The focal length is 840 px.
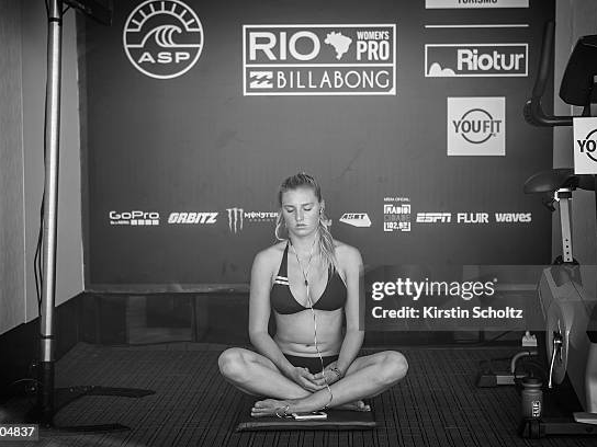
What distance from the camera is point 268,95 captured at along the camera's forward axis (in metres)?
4.64

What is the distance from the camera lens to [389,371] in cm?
322

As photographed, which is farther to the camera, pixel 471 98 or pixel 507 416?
pixel 471 98

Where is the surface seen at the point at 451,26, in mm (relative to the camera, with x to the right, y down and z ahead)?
(829, -1067, 4574)

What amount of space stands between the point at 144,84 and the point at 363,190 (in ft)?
4.41

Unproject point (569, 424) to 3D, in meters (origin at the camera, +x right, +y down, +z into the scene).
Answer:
(0.98, 0.73, 3.07)

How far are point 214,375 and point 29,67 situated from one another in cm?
176

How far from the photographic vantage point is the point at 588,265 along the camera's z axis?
4402mm

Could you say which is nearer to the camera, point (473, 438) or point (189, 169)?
point (473, 438)

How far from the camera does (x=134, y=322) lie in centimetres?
477

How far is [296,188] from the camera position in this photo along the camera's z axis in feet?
10.9

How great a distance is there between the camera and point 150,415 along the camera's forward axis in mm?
3428

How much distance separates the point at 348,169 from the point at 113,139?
4.30ft

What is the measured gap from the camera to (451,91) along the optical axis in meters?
4.61

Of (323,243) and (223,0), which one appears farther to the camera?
(223,0)

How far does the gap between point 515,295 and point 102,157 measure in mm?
2413

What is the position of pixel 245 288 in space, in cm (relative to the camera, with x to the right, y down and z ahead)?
(-30, 37, 477)

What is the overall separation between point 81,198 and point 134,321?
2.46ft

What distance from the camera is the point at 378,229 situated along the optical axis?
15.4 ft

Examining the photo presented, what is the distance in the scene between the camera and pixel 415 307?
190 inches

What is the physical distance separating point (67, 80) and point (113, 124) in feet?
1.10
